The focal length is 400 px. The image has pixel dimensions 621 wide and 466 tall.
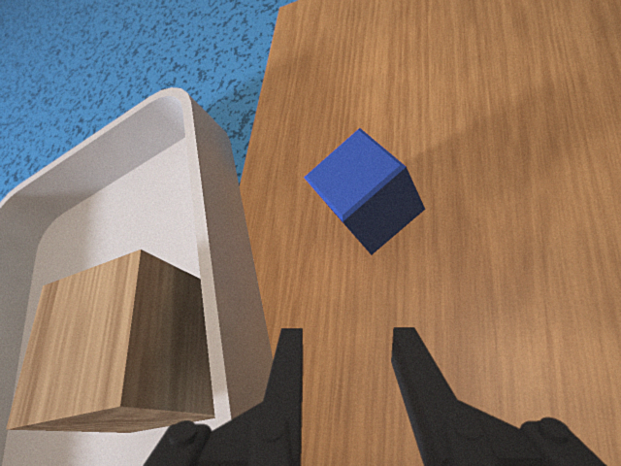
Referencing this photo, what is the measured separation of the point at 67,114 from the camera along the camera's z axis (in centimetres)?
32.9

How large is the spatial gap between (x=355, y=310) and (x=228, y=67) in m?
0.18

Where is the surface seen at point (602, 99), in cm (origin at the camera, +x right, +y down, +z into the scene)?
(10.0, -4.6, 13.8)

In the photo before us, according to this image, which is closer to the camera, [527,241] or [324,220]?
[527,241]

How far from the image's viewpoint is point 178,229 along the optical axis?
20.3cm

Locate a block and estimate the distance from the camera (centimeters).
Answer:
(367,190), 12.7 centimeters

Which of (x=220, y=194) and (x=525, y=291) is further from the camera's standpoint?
(x=220, y=194)

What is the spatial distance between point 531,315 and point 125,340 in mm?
120

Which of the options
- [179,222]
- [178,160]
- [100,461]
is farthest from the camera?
[178,160]

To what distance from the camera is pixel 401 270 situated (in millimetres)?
144

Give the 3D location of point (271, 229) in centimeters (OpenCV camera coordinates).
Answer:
(-1.7, -0.2, 17.9)

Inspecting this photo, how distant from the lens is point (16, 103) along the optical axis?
39.2cm

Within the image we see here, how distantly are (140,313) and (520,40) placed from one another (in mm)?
176

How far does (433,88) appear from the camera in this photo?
0.566 feet

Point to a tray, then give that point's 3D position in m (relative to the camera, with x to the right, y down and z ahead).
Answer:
(120, 216), at (-0.108, -0.009, 0.229)

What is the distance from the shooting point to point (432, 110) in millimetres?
168

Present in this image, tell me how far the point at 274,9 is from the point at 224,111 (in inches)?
3.15

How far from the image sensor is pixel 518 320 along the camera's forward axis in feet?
0.40

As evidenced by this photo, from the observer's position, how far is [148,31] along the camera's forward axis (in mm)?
327
